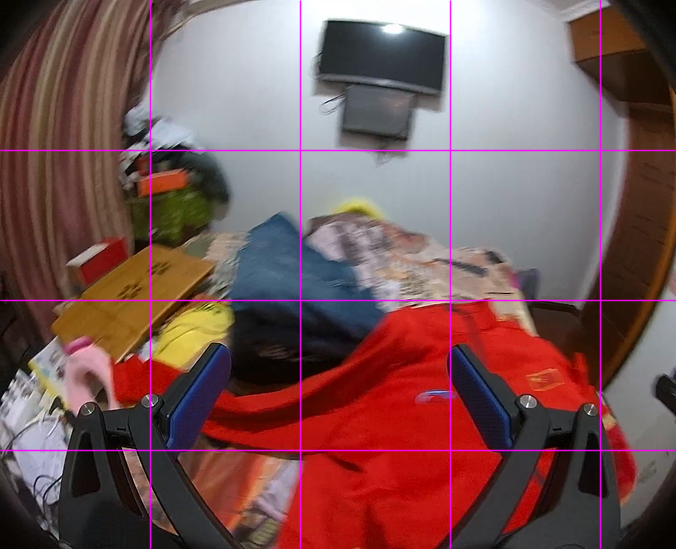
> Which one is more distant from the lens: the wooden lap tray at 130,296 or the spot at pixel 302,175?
The spot at pixel 302,175 is further away.
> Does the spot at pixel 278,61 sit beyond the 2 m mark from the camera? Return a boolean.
false
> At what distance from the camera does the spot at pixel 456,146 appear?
The camera is 1.25 m from the spot at pixel 456,146.
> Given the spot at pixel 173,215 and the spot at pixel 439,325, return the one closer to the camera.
That's the spot at pixel 439,325.
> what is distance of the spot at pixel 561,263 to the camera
Approximately 1.45 m.
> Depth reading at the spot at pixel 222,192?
I'd say 1.42 m.
